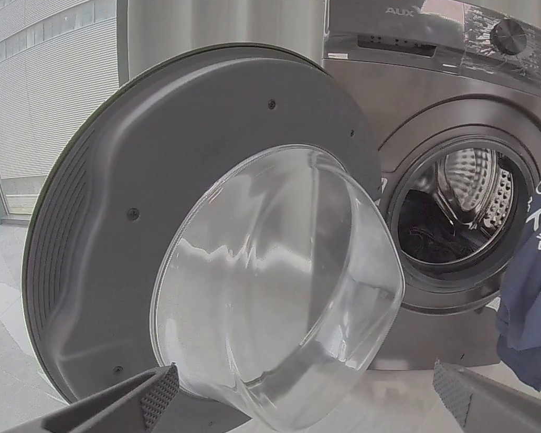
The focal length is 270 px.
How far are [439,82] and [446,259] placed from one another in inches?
16.47

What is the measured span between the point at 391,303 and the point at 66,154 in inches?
13.40

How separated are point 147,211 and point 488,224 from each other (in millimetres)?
704

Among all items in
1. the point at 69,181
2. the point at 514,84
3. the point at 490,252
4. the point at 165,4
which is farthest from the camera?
the point at 165,4

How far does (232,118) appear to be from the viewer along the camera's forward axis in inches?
7.31

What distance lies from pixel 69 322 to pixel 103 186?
8.8 cm

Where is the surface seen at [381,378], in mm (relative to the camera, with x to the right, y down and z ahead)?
(289, 434, 620)

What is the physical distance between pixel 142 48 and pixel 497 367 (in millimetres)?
1567

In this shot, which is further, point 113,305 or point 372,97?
point 372,97

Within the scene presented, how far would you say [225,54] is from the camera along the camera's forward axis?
179 mm

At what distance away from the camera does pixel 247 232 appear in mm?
217

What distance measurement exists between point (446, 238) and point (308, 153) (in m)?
0.56

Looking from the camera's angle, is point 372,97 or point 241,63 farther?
point 372,97

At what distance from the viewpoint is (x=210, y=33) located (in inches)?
32.05

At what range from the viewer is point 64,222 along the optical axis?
13.9cm

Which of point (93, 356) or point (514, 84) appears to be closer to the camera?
point (93, 356)

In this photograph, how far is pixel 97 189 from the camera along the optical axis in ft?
0.47

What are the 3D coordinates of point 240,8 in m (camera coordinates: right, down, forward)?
(-0.112, -0.679, 0.771)

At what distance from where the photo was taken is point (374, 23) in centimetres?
33.0

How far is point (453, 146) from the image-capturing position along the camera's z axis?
1.264 ft

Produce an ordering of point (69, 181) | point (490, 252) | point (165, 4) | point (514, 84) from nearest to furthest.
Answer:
1. point (69, 181)
2. point (514, 84)
3. point (490, 252)
4. point (165, 4)

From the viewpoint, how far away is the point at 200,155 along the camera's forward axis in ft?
0.59

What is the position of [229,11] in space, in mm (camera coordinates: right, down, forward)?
(-150, -671, 780)
